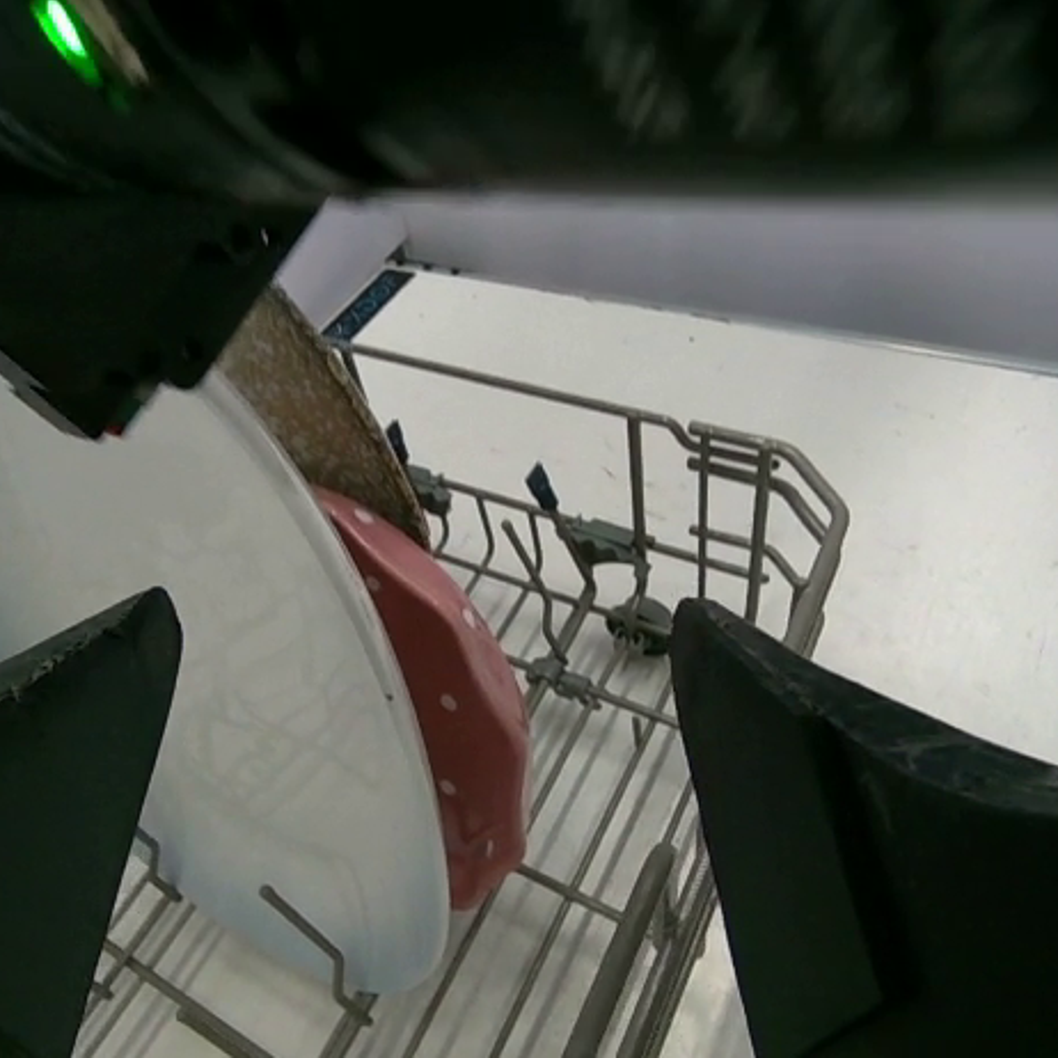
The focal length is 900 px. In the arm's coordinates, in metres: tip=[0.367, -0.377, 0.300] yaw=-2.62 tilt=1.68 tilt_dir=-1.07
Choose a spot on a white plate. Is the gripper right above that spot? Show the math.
White plate: at (255, 669)
Spot straight below the gripper: below the image
Gap right in the image: about -0.073 m
Gap up in the image: about 0.062 m
Image right, in the arm's axes = (cos(yaw), sin(yaw)) = (cos(-2.62), sin(-2.62)) = (-0.867, -0.498)
Image up, in the arm's axes = (-sin(yaw), cos(yaw)) = (0.498, -0.867)
Move = gap right * image right + gap up * image up = -0.073 * (-0.867, -0.498) + 0.062 * (0.498, -0.867) = (0.094, -0.017) m
Target = tip + move = (0.367, -0.377) + (0.094, -0.017) = (0.461, -0.394) m
Distance to move = sqrt(0.094^2 + (-0.017)^2) = 0.096 m
Lined up (within 0.02 m)? 0.096 >= 0.02, so no
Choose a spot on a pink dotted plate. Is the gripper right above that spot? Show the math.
Pink dotted plate: at (459, 740)
Spot straight below the gripper: below the image
Gap right in the image: about -0.021 m
Gap up in the image: about 0.064 m
Image right, in the arm's axes = (cos(yaw), sin(yaw)) = (cos(-2.62), sin(-2.62)) = (-0.867, -0.498)
Image up, in the arm's axes = (-sin(yaw), cos(yaw)) = (0.498, -0.867)
Move = gap right * image right + gap up * image up = -0.021 * (-0.867, -0.498) + 0.064 * (0.498, -0.867) = (0.050, -0.045) m
Target = tip + move = (0.367, -0.377) + (0.050, -0.045) = (0.417, -0.422) m
Distance to move = sqrt(0.050^2 + (-0.045)^2) = 0.067 m
Lined up (within 0.02 m)? 0.067 >= 0.02, so no
